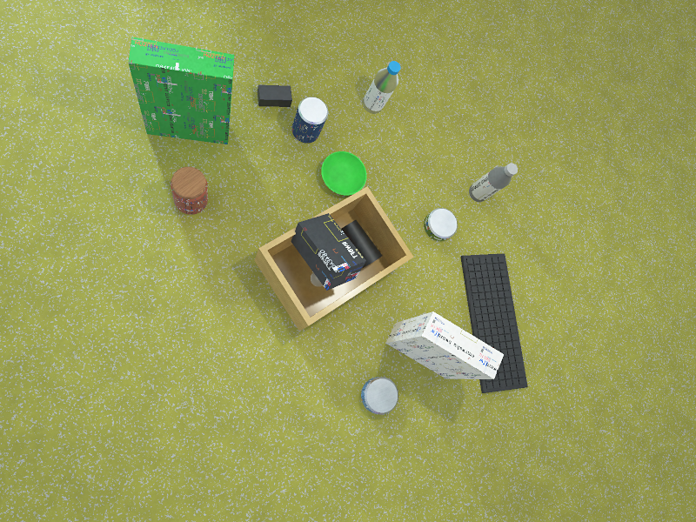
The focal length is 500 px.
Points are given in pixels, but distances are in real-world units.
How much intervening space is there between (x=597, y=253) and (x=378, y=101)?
779mm

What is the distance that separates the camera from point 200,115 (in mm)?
1105

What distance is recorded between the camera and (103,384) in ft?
3.456

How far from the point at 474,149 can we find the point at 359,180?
0.375 m

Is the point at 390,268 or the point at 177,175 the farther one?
the point at 390,268

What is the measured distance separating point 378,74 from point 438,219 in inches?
15.69

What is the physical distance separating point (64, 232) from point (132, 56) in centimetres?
42.5

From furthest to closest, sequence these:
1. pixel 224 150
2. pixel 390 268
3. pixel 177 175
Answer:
pixel 224 150
pixel 390 268
pixel 177 175

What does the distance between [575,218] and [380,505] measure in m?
0.965

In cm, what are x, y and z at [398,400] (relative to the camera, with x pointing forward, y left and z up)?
(117.8, -11.8, -33.0)

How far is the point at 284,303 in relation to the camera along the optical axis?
1.157 meters

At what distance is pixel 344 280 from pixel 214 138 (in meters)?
0.478

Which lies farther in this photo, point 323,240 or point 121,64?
point 121,64

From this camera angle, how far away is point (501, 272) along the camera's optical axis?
4.413ft

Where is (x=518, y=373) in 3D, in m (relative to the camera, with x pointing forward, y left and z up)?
(1.292, -0.443, -0.292)

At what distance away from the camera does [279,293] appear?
1150 millimetres

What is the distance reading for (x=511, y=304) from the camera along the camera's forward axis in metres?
1.335

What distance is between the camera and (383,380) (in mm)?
1176

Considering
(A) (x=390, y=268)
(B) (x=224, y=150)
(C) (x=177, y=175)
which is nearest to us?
(C) (x=177, y=175)

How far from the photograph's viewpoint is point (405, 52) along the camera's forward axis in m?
1.445

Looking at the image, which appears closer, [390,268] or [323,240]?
[323,240]

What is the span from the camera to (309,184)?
1276 millimetres

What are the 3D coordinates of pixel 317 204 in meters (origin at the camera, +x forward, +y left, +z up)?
(1.269, 0.076, 0.143)
